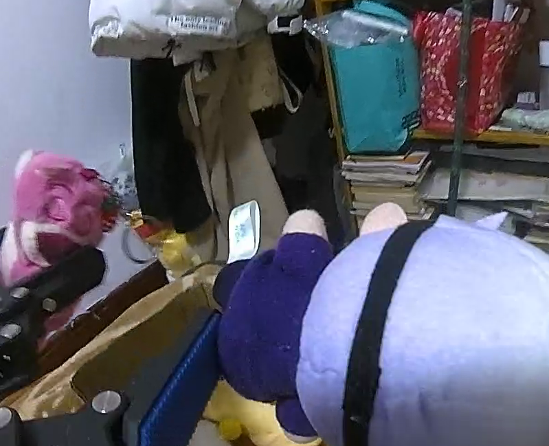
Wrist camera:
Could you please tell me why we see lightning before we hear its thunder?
Light travels through air far faster than sound does, so the flash reaches us first.

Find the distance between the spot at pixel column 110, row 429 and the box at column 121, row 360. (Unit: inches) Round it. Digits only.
9

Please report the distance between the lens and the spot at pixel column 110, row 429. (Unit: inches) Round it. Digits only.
3

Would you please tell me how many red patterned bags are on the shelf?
One red patterned bag.

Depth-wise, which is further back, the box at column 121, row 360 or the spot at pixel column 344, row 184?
spot at pixel column 344, row 184

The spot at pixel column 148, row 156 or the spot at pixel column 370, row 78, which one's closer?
spot at pixel column 370, row 78

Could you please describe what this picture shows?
A plush toy with a pale purple head and a dark purple body is close to the camera in a cluttered room, with clothes hanging on the wall behind it and shelves holding bags and stacks of books or papers.

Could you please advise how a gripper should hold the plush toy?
Grip its soft body gently but firmly, taking care not to snag the fabric.

